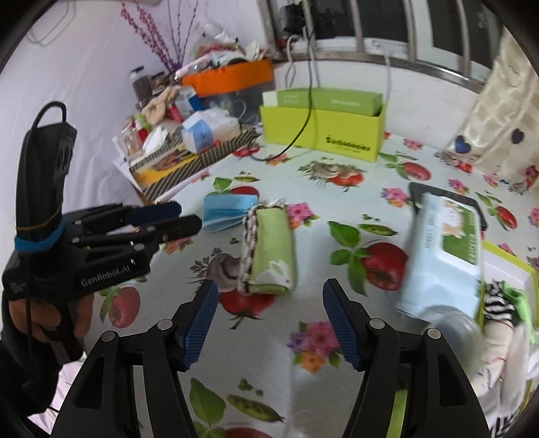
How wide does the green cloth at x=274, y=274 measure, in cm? about 4.5 centimetres
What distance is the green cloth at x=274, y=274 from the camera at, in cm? about 19.9 centimetres
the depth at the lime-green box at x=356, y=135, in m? about 0.343 metres
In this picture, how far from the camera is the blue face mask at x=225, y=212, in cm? about 28.5 centimetres
